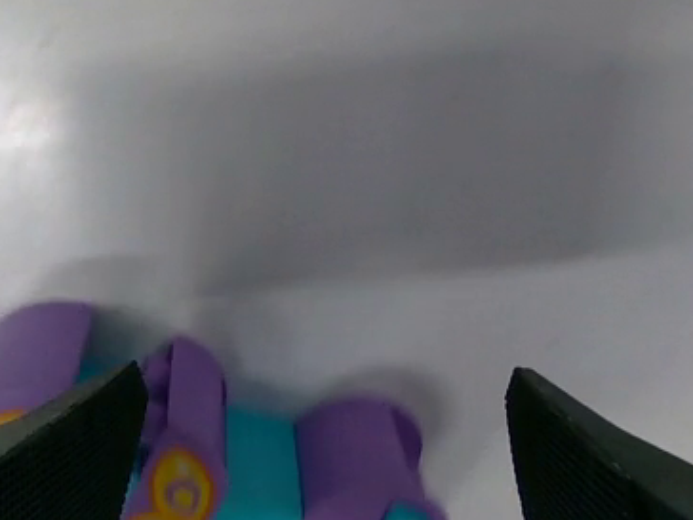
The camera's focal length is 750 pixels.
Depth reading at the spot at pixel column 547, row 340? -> It's 189 millimetres away.
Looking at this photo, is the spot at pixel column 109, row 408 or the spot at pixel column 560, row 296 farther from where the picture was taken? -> The spot at pixel column 560, row 296 is farther.
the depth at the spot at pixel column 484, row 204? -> Somewhere near 167 millimetres.
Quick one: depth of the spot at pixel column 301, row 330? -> About 178 millimetres.
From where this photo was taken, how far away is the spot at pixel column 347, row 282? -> Looks like 173 millimetres.
